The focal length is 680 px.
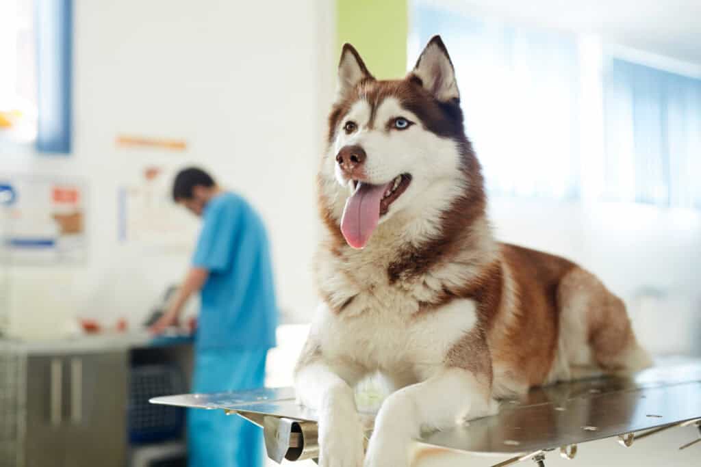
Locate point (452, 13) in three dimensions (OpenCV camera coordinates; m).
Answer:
(0.64, -1.38, 4.25)

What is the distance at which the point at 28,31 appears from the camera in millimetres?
3197

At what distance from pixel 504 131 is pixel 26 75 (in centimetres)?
275

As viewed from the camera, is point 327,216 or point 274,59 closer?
point 327,216

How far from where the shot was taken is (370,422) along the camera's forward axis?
0.91 metres

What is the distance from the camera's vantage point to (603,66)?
481cm

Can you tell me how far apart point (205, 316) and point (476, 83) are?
7.83ft

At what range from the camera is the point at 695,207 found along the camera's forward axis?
15.8 ft

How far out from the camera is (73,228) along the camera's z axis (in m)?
3.26

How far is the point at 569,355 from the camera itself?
1.40 meters

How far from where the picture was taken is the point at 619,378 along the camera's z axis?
4.57ft

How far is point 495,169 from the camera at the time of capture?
166 inches

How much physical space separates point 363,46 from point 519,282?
5.72 feet

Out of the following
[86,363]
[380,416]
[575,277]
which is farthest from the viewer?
[86,363]

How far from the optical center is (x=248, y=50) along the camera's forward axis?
12.6 feet

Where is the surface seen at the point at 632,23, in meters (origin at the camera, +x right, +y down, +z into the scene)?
(1.82, -1.35, 4.38)

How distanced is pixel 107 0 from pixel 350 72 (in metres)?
2.66

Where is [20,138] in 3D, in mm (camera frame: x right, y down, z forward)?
(-1527, -441, 3145)

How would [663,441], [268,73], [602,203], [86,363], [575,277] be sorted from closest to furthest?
[663,441]
[575,277]
[86,363]
[268,73]
[602,203]

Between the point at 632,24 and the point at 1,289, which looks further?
the point at 632,24

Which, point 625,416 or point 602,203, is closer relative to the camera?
point 625,416

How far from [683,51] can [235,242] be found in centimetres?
334

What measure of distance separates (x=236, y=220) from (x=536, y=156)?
2.43 m
